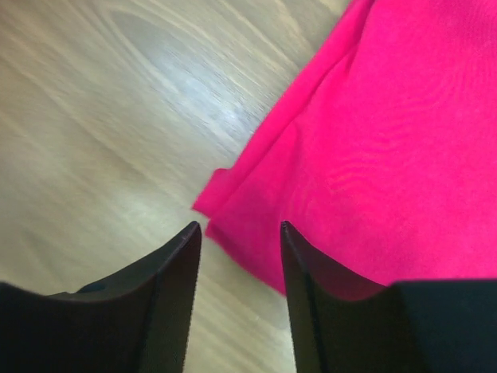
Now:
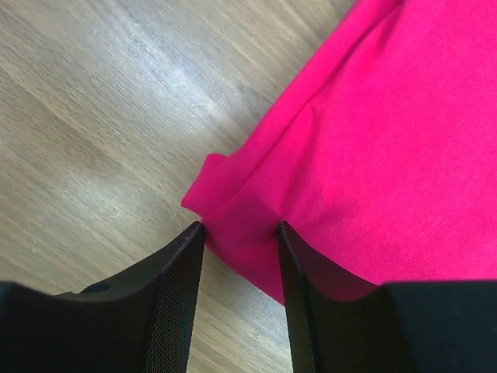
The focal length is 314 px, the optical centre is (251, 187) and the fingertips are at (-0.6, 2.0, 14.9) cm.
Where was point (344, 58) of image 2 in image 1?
[316, 82]
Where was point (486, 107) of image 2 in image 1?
[446, 115]
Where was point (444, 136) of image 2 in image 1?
[411, 142]
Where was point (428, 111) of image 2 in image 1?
[395, 121]
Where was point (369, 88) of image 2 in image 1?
[341, 105]
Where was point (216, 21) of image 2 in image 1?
[215, 60]
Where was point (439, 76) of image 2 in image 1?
[401, 92]
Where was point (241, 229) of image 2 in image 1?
[239, 225]
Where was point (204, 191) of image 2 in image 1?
[209, 195]
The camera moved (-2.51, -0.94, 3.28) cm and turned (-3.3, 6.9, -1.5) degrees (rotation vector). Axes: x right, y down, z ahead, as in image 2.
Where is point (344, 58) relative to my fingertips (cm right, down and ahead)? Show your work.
Same point in image 1: (316, 82)
Lens distortion: small
Without the rotation = (316, 82) rotated by (3.3, -6.9, 1.5) degrees = (281, 65)
Disparity in x = 281 - 344 = -63 px
Pixels from centre = 281 - 251 = 30 px
Depth = (focal length × move right - pixels from centre × move ahead) / disparity = (314 × (-2.51) - 30 × 3.28) / (-63) = (-788.14 - 98.4) / (-63) = -886.54 / (-63) = 14.1 cm
Right of the camera = (x - centre x) × depth / focal length = (344 - 251) × 14.1 / 314 = 4.2 cm
Down from the camera = (y - centre y) × depth / focal length = (58 - 187) × 14.1 / 314 = -5.8 cm
From the fingertips = (right, down, depth) - fingertips = (4.2, -5.8, 14.1) - (-0.6, 2.0, 14.9) = (4.8, -7.8, -0.8) cm
Between the fingers? no
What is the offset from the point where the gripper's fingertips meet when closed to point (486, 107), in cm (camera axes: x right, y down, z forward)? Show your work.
Same point in image 1: (446, 115)
Lens distortion: small
Without the rotation = (446, 115) rotated by (3.3, -6.9, 1.5) degrees = (401, 105)
Disparity in x = 401 - 486 = -85 px
Pixels from centre = 401 - 251 = 150 px
Depth = (focal length × move right - pixels from centre × move ahead) / disparity = (314 × (-2.51) - 150 × 3.28) / (-85) = (-788.14 - 492) / (-85) = -1280.14 / (-85) = 15.1 cm
Right of the camera ≈ 11.5 cm
Down from the camera ≈ -3.9 cm
From the fingertips = (right, down, depth) - fingertips = (11.5, -3.9, 15.1) - (-0.6, 2.0, 14.9) = (12.1, -5.9, 0.2) cm
Between the fingers? no
